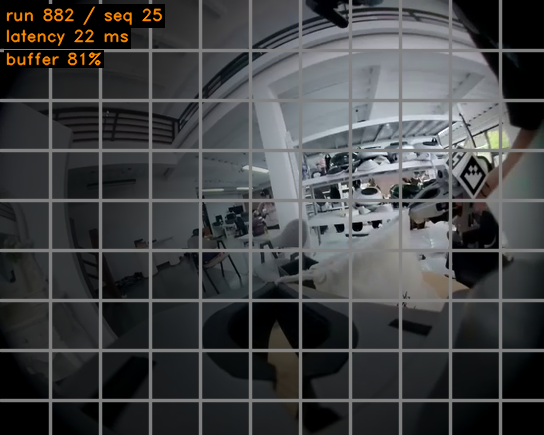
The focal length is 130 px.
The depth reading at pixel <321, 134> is 1.1 m.
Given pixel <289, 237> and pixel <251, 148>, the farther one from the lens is pixel <251, 148>.
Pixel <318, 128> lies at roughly 2.5 m from the camera.
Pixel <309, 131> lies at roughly 2.6 m from the camera.
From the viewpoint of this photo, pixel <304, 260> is 0.9 m away.
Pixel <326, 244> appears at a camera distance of 1.7 m.
